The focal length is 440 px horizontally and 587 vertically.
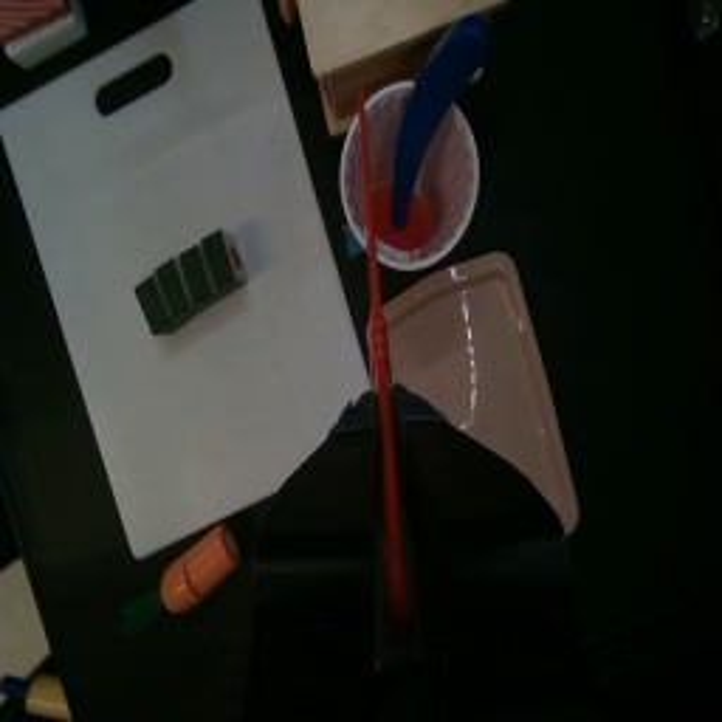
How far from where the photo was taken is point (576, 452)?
1.363ft

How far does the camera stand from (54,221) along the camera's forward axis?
0.456 m

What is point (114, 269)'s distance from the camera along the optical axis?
0.451m

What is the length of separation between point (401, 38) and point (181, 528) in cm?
39.2

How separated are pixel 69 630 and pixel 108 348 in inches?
8.72

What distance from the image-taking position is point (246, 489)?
17.23 inches

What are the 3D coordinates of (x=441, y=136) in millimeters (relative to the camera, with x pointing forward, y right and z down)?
(354, 62, -136)

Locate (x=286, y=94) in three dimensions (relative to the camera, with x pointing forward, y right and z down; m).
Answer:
(0.439, -0.078, -0.200)

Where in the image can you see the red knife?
[387,424]

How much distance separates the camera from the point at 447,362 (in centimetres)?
42.2

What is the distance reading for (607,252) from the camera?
0.416m

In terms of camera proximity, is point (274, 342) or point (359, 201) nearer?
point (359, 201)

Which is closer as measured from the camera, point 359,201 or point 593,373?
point 359,201

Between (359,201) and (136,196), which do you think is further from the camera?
(136,196)

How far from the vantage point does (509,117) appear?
0.424 metres

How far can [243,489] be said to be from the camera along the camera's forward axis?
438 millimetres

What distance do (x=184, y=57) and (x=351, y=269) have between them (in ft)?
0.782

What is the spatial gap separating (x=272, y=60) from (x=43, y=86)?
24.5 centimetres
